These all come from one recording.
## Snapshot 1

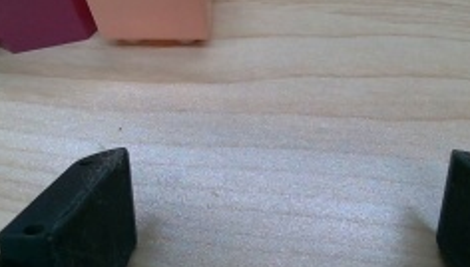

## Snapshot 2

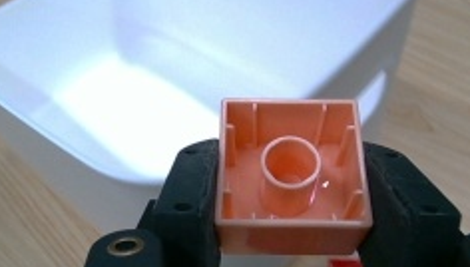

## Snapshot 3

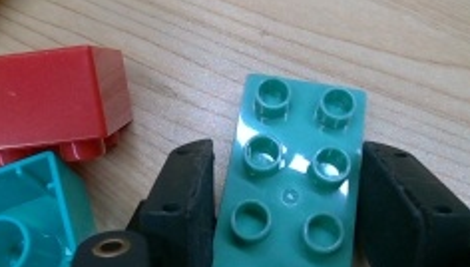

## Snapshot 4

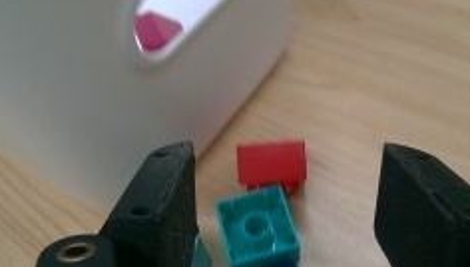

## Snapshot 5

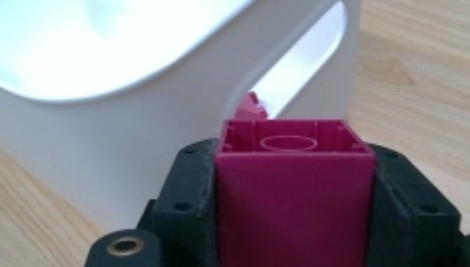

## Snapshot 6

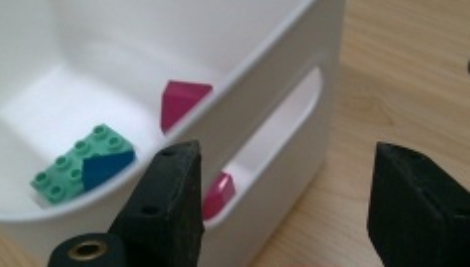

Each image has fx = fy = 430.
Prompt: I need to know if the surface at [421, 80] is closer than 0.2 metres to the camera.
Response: no

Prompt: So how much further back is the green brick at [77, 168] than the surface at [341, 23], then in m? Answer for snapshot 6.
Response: 0.097 metres

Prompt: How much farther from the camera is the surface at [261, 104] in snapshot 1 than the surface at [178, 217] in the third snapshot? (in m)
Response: 0.053 metres

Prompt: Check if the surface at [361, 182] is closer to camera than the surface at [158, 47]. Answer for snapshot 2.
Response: yes

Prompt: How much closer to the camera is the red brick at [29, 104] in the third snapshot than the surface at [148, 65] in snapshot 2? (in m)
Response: 0.291 metres

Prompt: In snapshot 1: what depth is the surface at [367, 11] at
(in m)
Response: 0.142 metres

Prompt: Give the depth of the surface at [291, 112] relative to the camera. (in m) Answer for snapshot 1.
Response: 0.122 metres

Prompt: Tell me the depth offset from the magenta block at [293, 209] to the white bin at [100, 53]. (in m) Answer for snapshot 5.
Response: 0.279 metres

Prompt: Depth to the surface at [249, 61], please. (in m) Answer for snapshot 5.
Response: 0.150 metres

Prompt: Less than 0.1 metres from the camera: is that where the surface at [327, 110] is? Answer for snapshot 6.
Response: no

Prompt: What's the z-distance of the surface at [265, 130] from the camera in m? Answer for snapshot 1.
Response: 0.119 metres

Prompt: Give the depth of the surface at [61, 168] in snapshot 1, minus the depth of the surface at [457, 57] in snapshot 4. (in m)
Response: -0.148 metres

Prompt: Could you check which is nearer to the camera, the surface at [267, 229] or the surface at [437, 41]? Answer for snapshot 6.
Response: the surface at [267, 229]

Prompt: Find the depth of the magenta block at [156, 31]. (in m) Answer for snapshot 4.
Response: 0.260 metres

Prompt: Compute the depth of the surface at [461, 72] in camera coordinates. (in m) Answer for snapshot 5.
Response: 0.300 metres

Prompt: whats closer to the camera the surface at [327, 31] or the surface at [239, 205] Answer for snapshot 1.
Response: the surface at [239, 205]

